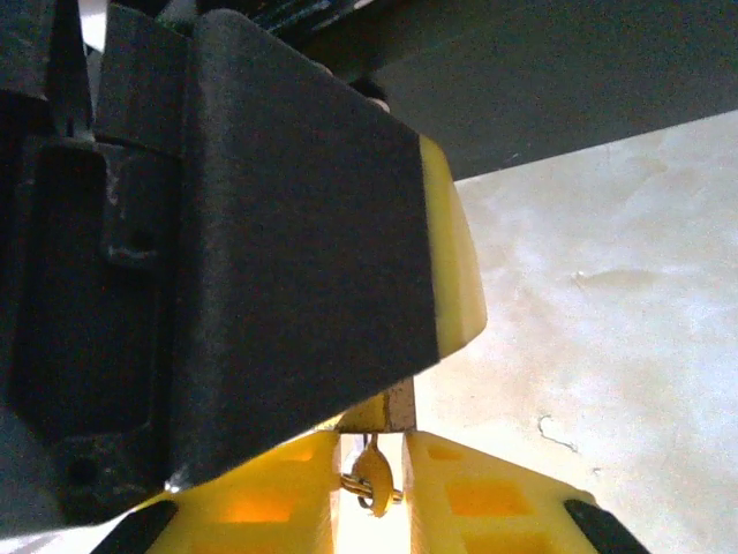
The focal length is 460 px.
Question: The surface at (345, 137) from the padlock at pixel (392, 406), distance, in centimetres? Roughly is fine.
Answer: The distance is about 5 cm.

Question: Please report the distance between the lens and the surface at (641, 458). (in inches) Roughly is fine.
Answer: Roughly 5 in from the viewpoint.

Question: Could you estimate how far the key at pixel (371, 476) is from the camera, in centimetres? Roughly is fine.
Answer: Its depth is about 9 cm.

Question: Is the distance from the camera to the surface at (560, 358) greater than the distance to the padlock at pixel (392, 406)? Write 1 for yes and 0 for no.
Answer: 1

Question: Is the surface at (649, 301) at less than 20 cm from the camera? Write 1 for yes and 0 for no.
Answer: 1

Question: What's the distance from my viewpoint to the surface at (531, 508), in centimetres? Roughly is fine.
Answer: Somewhere near 6 cm.

